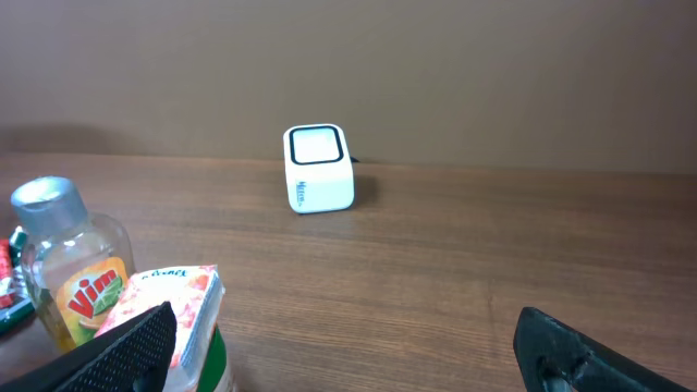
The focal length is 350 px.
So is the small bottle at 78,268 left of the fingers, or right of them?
left
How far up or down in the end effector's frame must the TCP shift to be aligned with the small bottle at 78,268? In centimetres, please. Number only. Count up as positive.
-6.3
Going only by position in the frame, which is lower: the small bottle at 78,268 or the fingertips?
the fingertips
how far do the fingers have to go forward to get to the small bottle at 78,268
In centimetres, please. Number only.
10.9
